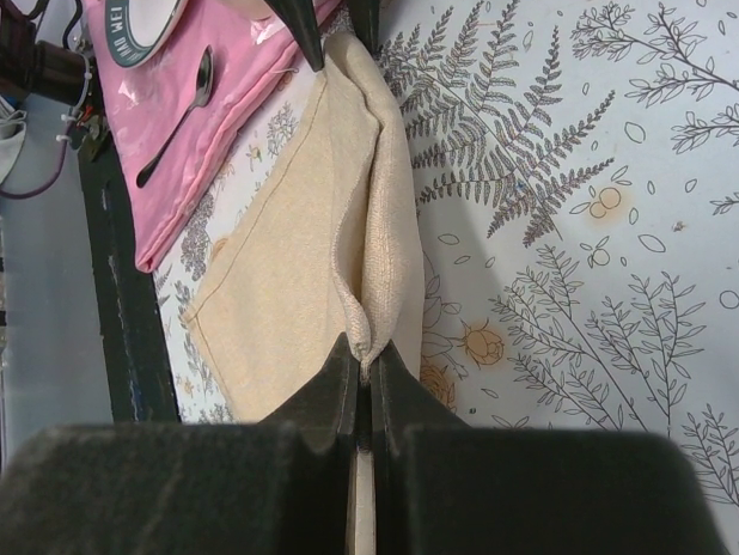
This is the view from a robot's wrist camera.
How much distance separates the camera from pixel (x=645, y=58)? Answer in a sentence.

The camera's distance to pixel (x=645, y=58) comes out to 7.3 inches.

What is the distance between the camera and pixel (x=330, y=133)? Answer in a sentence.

Along the camera's viewing axis, pixel (x=330, y=133) is 11.1 inches out.

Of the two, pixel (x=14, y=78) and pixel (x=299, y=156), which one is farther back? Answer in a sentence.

Of pixel (x=14, y=78) and pixel (x=299, y=156), the more distant from the viewpoint is pixel (x=14, y=78).

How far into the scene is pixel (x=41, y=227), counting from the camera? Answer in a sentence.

Seen from the camera, pixel (x=41, y=227) lies at a depth of 27.7 inches.

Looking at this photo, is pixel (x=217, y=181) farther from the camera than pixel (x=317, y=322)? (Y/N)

Y

